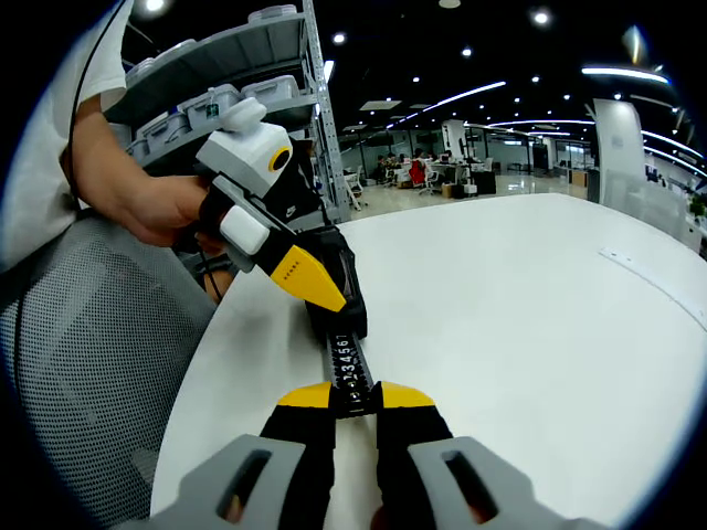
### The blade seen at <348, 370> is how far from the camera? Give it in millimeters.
128mm.

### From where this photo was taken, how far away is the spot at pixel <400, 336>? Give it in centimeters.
18.7cm.

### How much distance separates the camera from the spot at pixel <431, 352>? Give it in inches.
6.4in.

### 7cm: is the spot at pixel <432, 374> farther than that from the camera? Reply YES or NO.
YES.

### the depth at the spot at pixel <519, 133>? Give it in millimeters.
4555mm.

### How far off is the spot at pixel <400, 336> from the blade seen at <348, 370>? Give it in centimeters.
7.1cm.

